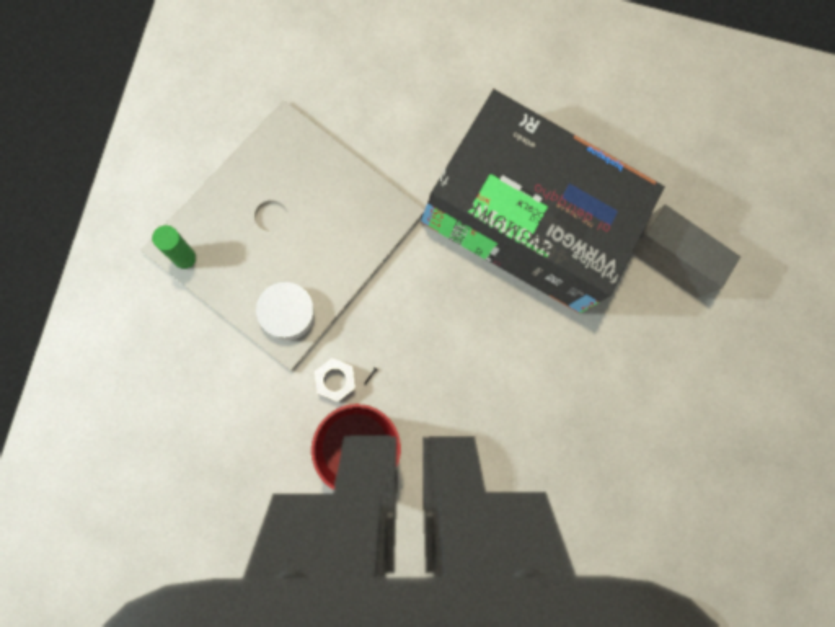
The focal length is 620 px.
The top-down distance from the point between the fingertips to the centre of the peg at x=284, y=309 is 0.13 metres.
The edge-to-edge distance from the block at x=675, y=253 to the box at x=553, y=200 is 0.01 metres.
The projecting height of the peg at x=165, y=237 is 0.06 metres.
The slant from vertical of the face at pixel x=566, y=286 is 0 degrees.
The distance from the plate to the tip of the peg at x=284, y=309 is 0.02 metres.
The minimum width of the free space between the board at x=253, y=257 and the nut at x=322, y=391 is 0.02 metres.
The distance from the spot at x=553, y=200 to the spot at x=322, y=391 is 0.26 metres.
